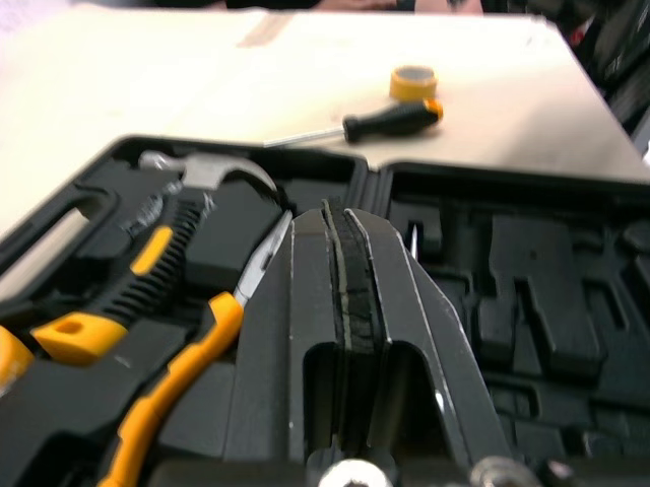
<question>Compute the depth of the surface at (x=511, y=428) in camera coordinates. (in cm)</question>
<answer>15.6</answer>
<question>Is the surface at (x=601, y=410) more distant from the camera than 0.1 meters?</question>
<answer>yes</answer>
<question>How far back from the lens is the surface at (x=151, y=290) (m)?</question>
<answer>0.187</answer>
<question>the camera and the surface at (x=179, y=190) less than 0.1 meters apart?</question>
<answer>no</answer>
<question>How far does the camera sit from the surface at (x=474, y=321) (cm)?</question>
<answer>18.1</answer>
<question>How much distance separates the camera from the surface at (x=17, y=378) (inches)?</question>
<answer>6.3</answer>
